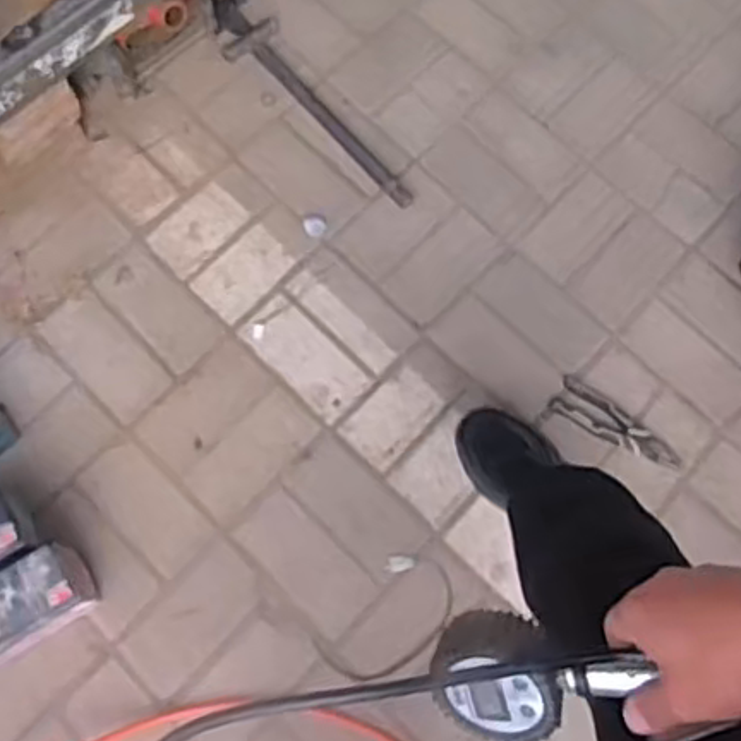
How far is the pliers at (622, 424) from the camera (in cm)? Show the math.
Edges: (553, 395), (681, 463)
True size parallel to the image plane ≈ 20.4 cm
Size in pixels = √((681 − 553)² + (463 − 395)²) = 145 px
Focal length ≈ 970 px
Distance from the camera = focal length × true size / size in pixels = 970 × 20.4 / 145 = 136.5 cm
